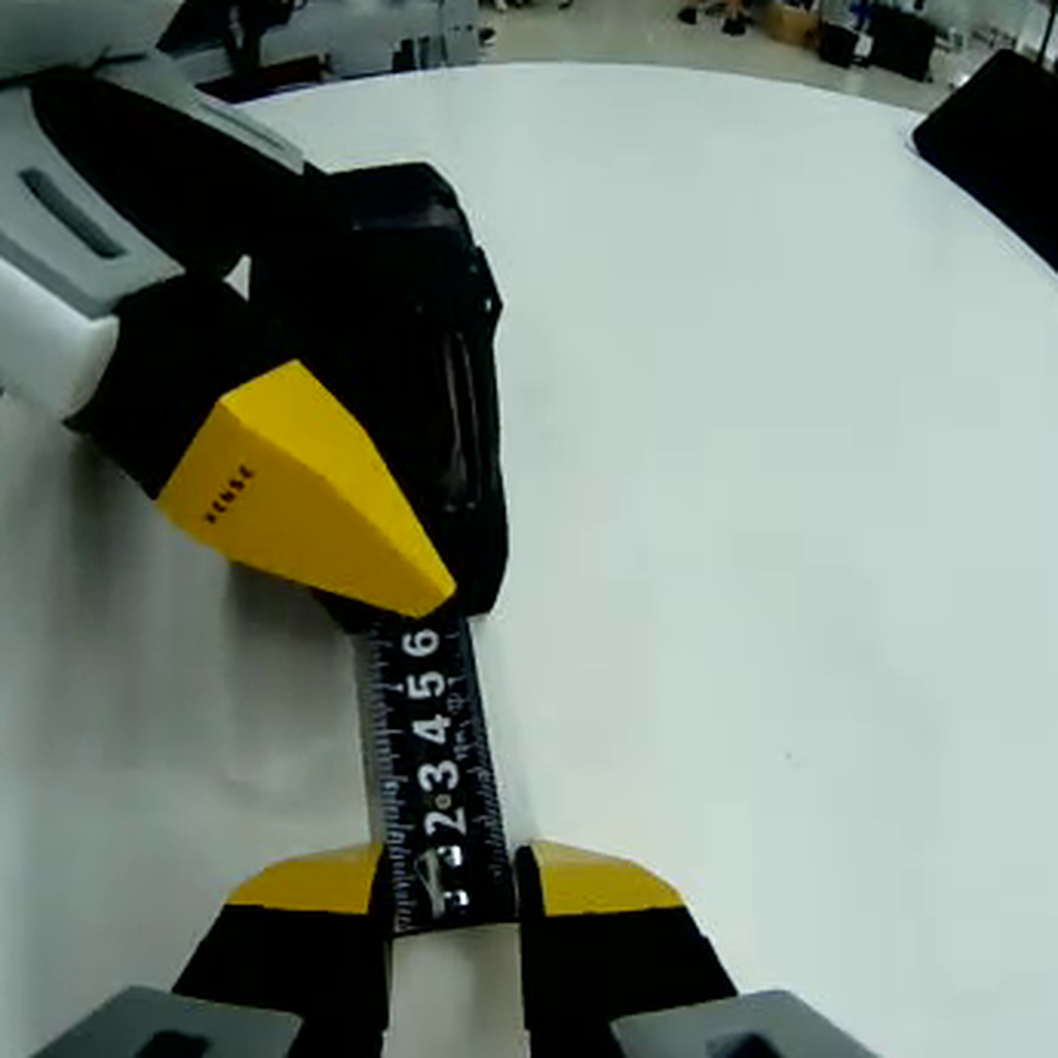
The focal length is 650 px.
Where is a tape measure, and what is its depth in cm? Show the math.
Position in the image: (433, 792)
Opposite edges: (371, 786), (492, 765)
Size in the image = √((492 - 371)² + (786 - 765)²) = 123 px
Physical size ≈ 2.4 cm
Distance = focal length × physical size / size in the image = 650 × 2.4 / 123 = 12.7 cm
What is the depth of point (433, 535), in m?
0.13
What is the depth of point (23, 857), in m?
0.13
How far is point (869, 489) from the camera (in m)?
0.17
